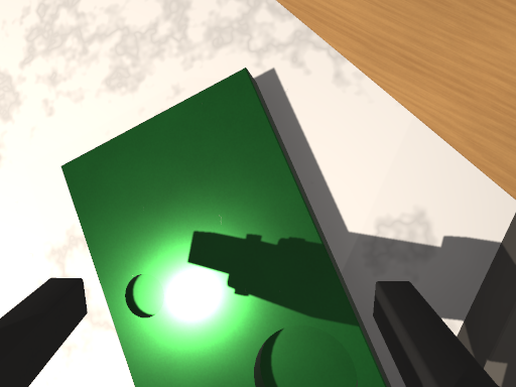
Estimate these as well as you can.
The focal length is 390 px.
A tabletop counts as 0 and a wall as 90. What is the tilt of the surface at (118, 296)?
0°

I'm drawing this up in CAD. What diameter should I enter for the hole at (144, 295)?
17 millimetres

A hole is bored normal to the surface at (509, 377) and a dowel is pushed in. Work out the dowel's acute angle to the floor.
90°

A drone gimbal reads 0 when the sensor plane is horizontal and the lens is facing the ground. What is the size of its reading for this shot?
15°

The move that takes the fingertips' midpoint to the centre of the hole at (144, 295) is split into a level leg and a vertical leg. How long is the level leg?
47 millimetres

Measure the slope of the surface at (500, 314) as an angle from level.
90°

